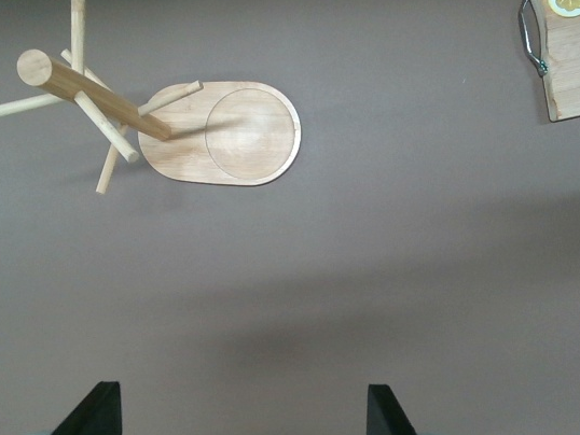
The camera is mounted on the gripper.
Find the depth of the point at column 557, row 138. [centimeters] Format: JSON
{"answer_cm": 56.6}
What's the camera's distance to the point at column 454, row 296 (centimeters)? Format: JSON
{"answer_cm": 57.5}
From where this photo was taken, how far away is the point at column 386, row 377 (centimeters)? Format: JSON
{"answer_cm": 58.0}
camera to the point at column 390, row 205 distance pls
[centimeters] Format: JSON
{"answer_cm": 57.0}
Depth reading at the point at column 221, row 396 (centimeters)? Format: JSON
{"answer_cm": 58.1}
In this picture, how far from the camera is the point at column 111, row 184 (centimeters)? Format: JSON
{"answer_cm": 56.8}
